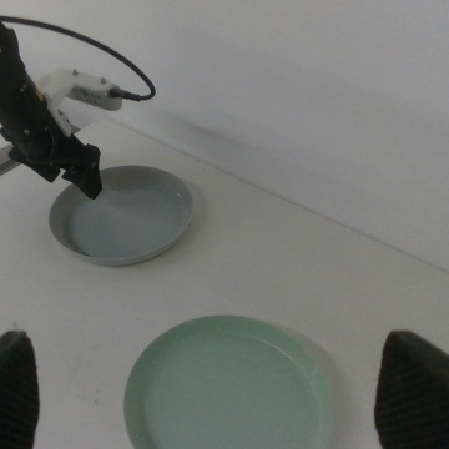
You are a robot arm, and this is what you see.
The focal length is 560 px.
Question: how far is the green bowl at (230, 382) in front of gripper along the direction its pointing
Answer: around 13.8 in

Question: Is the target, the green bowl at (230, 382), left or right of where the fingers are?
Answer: right

